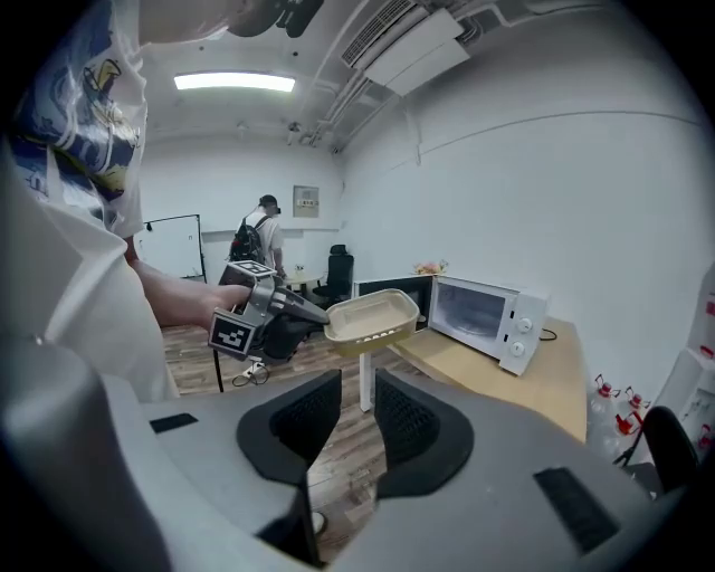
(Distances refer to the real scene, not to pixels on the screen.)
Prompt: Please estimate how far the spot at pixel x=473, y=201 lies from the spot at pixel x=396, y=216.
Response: 0.92 m

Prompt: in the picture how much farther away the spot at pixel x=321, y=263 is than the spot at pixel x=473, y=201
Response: 1.95 m

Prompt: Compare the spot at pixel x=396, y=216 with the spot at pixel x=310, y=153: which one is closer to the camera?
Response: the spot at pixel x=396, y=216

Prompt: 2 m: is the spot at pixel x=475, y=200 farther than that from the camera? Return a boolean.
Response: false

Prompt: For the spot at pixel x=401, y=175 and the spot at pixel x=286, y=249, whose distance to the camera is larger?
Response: the spot at pixel x=286, y=249

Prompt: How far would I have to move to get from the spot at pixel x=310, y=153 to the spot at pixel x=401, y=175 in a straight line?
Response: 1.90 m

